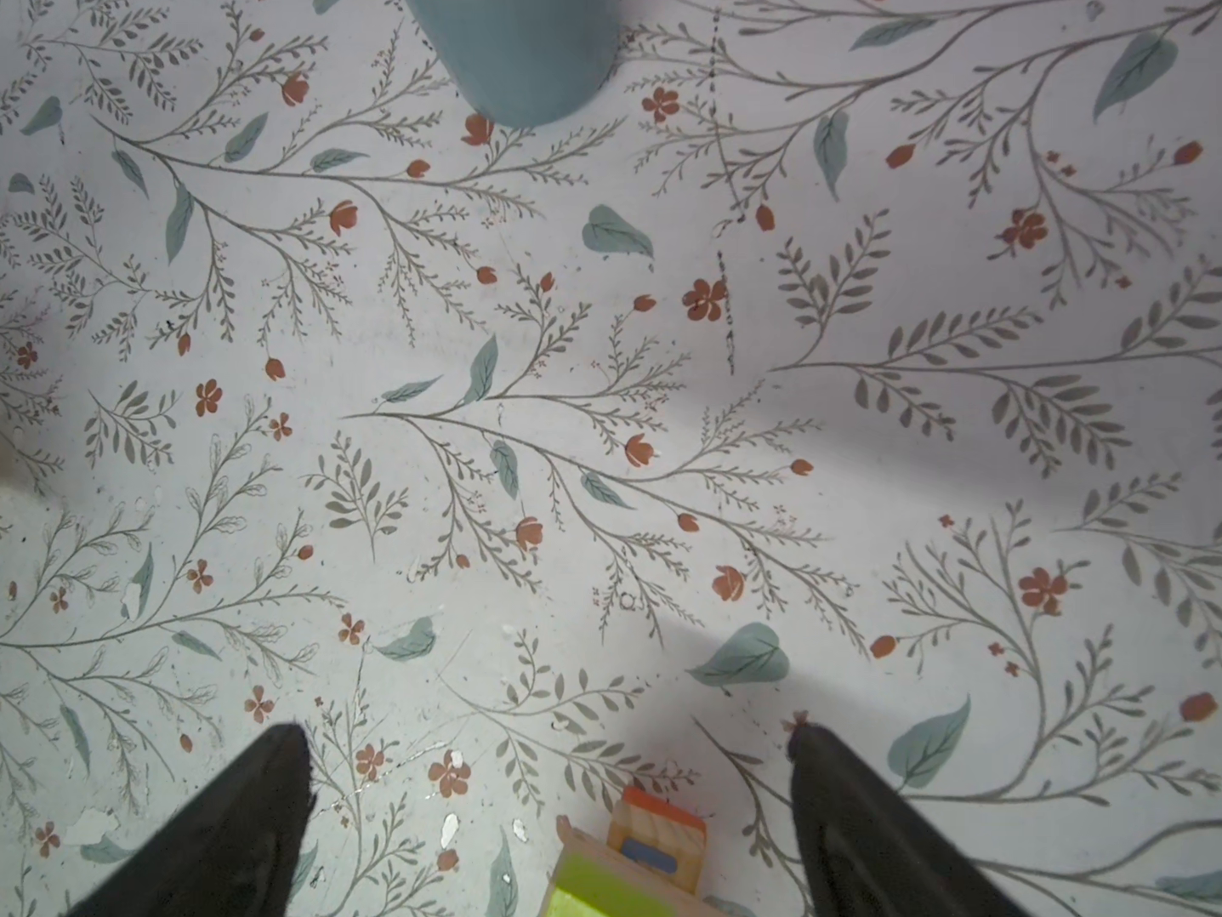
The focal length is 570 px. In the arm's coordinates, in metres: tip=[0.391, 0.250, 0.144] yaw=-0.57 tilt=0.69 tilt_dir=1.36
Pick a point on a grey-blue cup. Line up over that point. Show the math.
Grey-blue cup: pixel (514, 3)
Spot straight below the gripper: (639, 637)
Error right in the picture ≈ -0.024 m
Error up in the picture ≈ 0.193 m
Picture right, in the arm's axes = (cos(yaw), sin(yaw)) = (cos(-0.57), sin(-0.57)) = (0.842, -0.540)
Picture up, in the arm's axes = (-sin(yaw), cos(yaw)) = (0.540, 0.842)
Move = error right * picture right + error up * picture up = -0.024 * (0.842, -0.540) + 0.193 * (0.540, 0.842) = (0.084, 0.175) m
Goal = tip + move = (0.391, 0.250) + (0.084, 0.175) = (0.475, 0.425) m
Length of the move = sqrt(0.084^2 + 0.175^2) = 0.194 m
Lined up before the move (within 0.02 m)? 0.194 >= 0.02, so no
